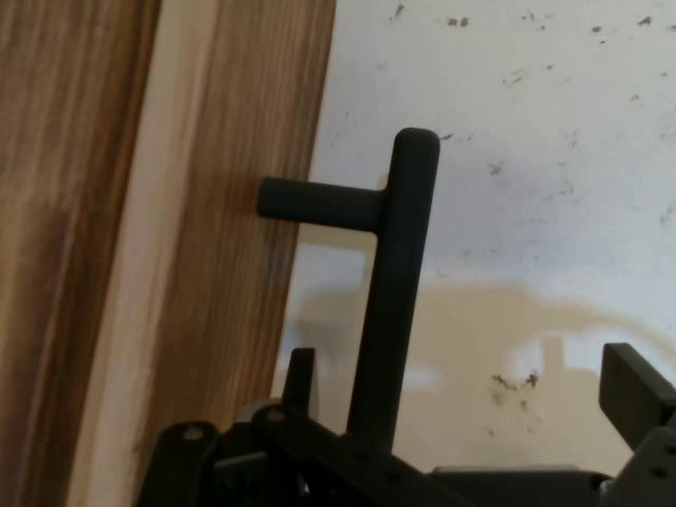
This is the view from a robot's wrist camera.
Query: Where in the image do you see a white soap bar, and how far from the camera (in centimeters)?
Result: Not in frame
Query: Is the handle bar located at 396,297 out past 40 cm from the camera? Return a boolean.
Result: False
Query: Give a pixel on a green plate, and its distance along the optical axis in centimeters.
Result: Not visible
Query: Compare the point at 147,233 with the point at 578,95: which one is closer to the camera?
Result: The point at 147,233
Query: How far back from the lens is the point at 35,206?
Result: 14.5 cm
